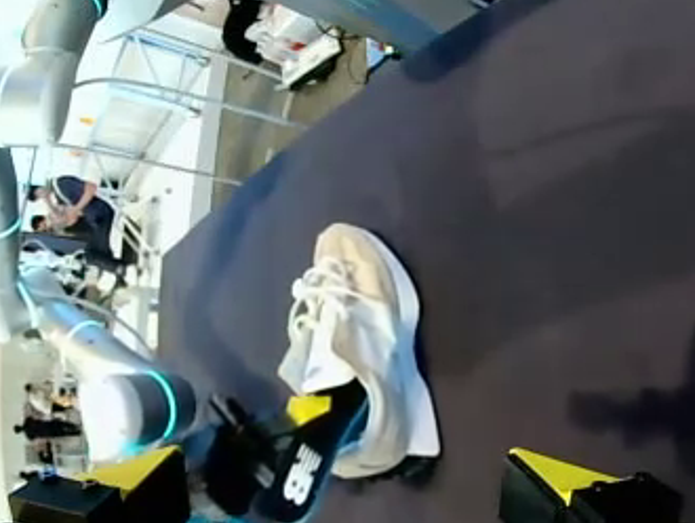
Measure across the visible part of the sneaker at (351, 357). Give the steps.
Actual span ≈ 26.7 cm
Opposite edges: (332, 226), (369, 475)
Span in the image = √((369 − 332)² + (475 − 226)²) = 252 px
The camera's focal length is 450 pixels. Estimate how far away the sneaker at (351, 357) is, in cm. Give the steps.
Distance from the camera = focal length × actual span ÷ span in the image = 450 × 26.7 ÷ 252 = 47.7 cm
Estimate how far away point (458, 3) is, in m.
0.751
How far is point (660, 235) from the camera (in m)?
0.281
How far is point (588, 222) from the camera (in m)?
0.332
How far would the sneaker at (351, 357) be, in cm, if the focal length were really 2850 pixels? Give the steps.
Distance from the camera = focal length × actual span ÷ span in the image = 2850 × 26.7 ÷ 252 = 302.0 cm
